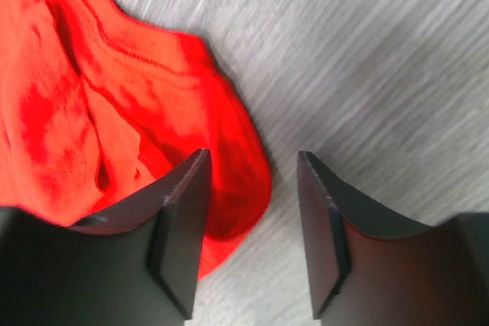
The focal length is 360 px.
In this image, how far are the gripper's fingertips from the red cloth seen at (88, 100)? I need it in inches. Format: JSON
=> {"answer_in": 5.3}
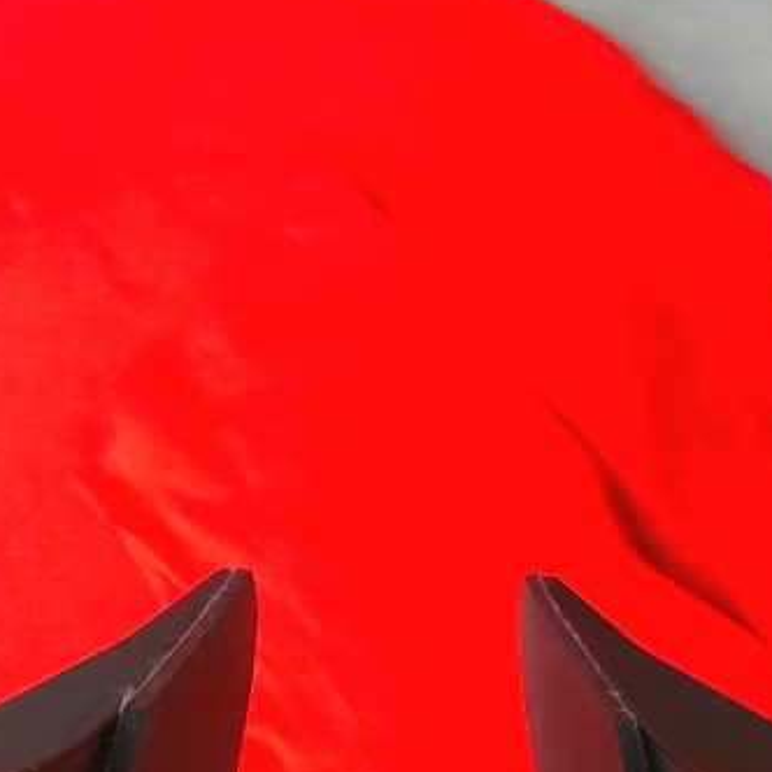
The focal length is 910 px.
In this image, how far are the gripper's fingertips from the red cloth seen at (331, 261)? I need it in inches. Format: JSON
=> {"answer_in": 6.4}
